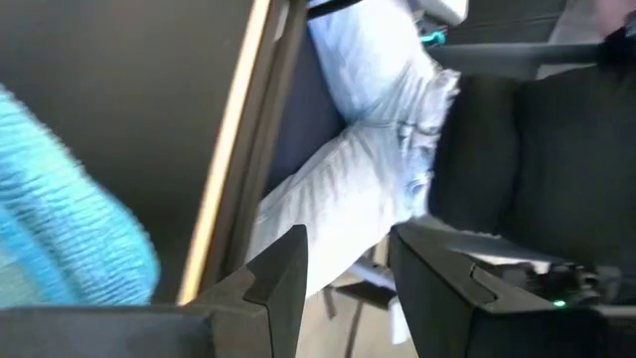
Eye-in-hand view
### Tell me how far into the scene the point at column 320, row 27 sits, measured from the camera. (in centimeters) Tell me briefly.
About 51.1 centimetres from the camera.

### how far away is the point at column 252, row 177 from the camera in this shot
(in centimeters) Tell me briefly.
13.2 centimetres, roughly.

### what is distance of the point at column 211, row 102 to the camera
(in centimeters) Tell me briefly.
I'd estimate 11.3 centimetres.

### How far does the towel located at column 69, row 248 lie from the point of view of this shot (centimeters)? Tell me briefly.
Roughly 8.3 centimetres.

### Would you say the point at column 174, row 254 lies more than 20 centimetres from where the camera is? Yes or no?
No

